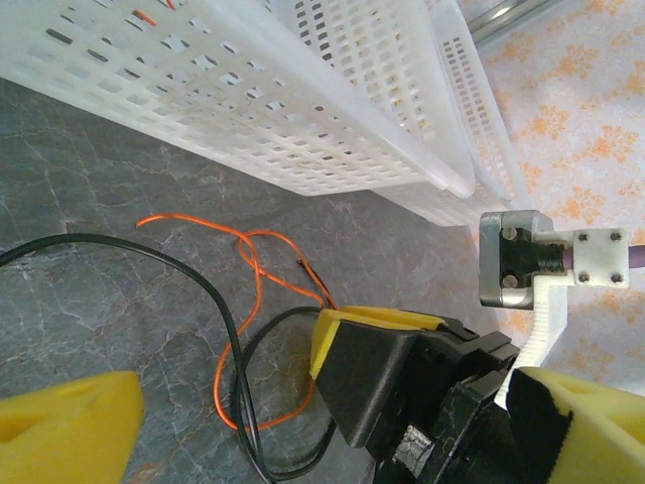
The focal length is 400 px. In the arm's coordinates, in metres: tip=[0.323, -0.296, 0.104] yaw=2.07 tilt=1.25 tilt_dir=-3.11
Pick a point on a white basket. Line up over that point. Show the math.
White basket: pixel (225, 81)
Where the gripper would land: (120, 422)
Gap right in the picture ≈ -0.032 m (measured parallel to the ground, though from here the point appears right of the landing spot)
Gap up in the picture ≈ 0.092 m
Picture right, in the arm's axes = (cos(yaw), sin(yaw)) = (cos(2.07), sin(2.07)) = (-0.479, 0.878)
Picture up, in the arm's axes = (-sin(yaw), cos(yaw)) = (-0.878, -0.479)
Move = gap right · picture right + gap up · picture up = -0.032 · (-0.479, 0.878) + 0.092 · (-0.878, -0.479) = (-0.065, -0.072) m
New position = tip + move = (0.323, -0.296) + (-0.065, -0.072) = (0.258, -0.368) m
Distance to move = √((-0.065)² + (-0.072)²) = 0.097 m
Lined up before moving (within 0.02 m)? 0.097 ≥ 0.02, so no
